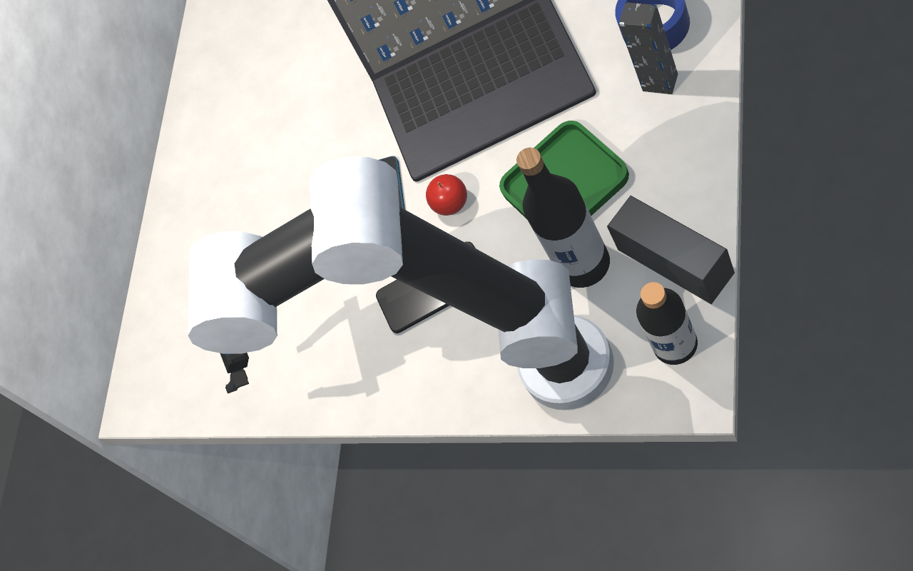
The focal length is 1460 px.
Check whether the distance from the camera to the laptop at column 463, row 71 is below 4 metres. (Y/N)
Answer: Y
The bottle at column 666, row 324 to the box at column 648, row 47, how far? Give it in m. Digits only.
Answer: 0.42
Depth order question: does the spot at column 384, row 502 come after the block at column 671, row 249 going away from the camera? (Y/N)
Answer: Y
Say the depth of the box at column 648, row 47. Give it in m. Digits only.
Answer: 2.00
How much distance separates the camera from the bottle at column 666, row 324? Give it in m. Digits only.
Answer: 1.82
